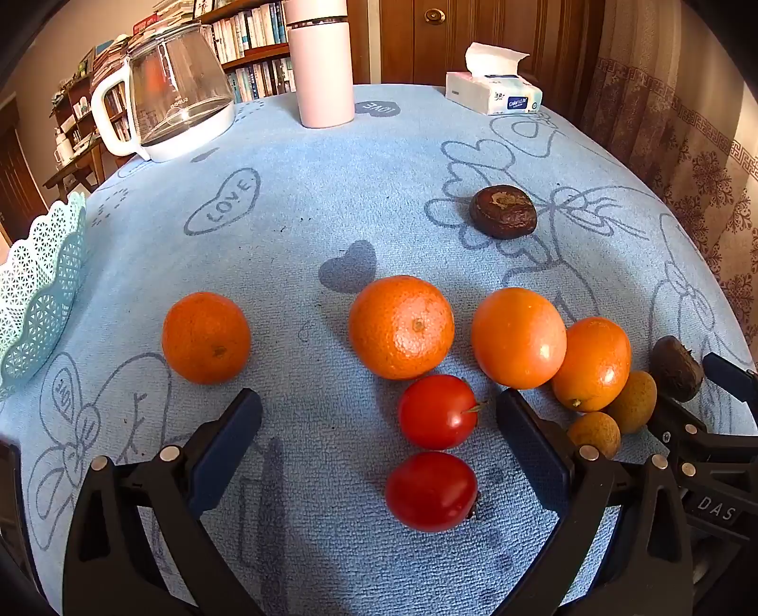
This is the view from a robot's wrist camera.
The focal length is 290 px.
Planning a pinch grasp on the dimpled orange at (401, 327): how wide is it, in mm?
It's about 38 millimetres across.

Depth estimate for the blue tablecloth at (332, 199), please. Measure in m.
About 0.184 metres.

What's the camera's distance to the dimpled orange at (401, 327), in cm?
Maybe 9.4 centimetres.

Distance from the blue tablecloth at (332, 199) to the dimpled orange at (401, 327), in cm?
It's about 12.6 centimetres.

